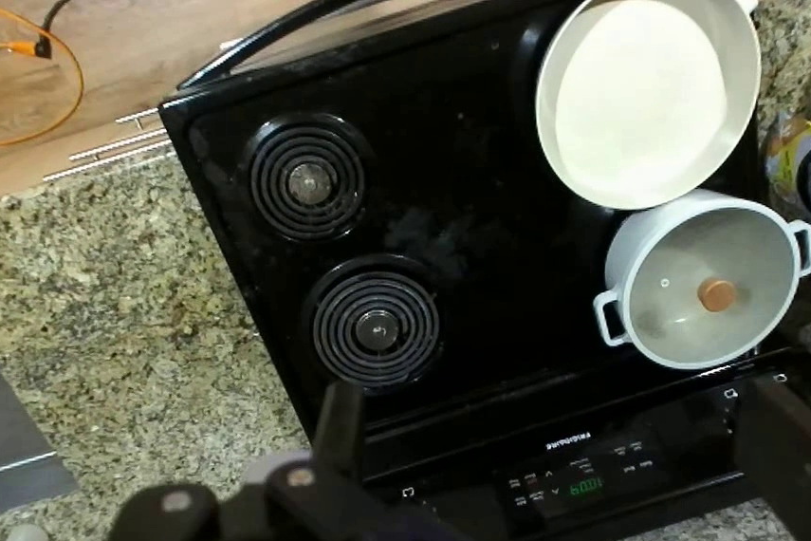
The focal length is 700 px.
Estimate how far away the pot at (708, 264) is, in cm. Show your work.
Actual span ≈ 25.6 cm
Edges: (610, 247), (785, 311)
Span in the image = √((785 - 610)² + (311 - 247)²) = 186 px
Depth = focal length × actual span / span in the image = 700 × 25.6 / 186 = 96.3 cm
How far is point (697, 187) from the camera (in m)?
0.978
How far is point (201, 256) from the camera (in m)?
0.987
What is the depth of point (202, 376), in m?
1.075
